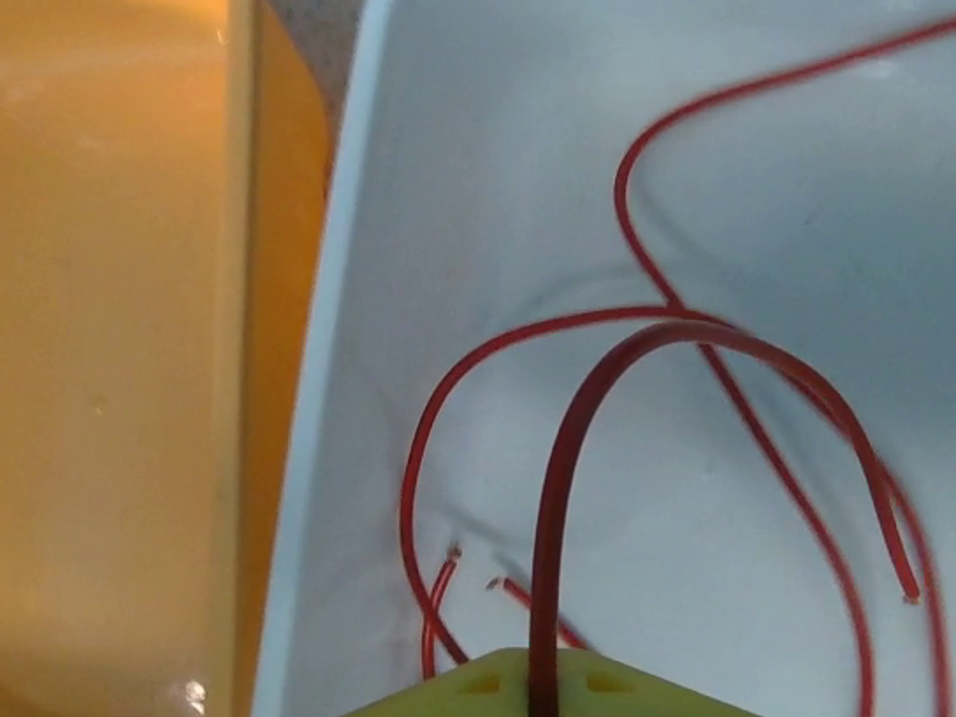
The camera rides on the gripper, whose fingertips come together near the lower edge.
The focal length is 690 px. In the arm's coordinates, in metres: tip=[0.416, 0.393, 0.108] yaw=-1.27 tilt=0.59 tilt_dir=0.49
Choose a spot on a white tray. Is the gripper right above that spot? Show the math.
White tray: at (888, 215)
Spot straight below the gripper: (582, 601)
Error right in the image ≈ 0.080 m
Error up in the image ≈ 0.097 m
Image right, in the arm's axes = (cos(yaw), sin(yaw)) = (cos(-1.27), sin(-1.27)) = (0.296, -0.955)
Image up, in the arm's axes = (-sin(yaw), cos(yaw)) = (0.955, 0.296)
Move = error right × image right + error up × image up = 0.080 × (0.296, -0.955) + 0.097 × (0.955, 0.296) = (0.116, -0.048) m
Target = tip + move = (0.416, 0.393) + (0.116, -0.048) = (0.532, 0.345) m
Length of the move = √(0.116² + (-0.048)²) = 0.126 m
Lined up (within 0.02 m)? 0.126 ≥ 0.02, so no
